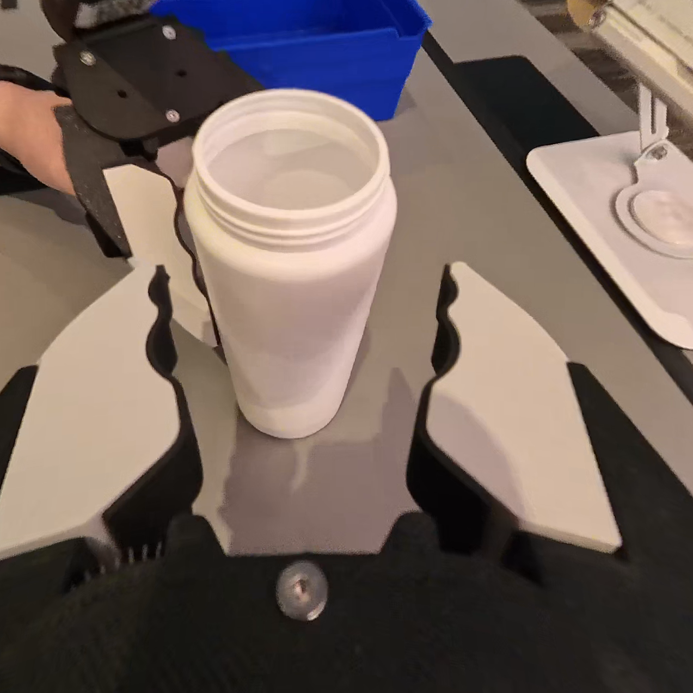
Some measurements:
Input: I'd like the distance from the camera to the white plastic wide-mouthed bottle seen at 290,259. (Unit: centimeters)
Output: 12.8 centimeters
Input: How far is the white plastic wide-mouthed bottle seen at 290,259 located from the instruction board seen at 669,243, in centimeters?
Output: 39.5 centimeters
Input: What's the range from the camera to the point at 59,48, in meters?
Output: 0.164 meters
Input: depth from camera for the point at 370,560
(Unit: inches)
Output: 2.3 inches
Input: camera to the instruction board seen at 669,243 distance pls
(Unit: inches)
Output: 15.3 inches
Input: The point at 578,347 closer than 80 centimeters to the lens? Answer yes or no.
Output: yes
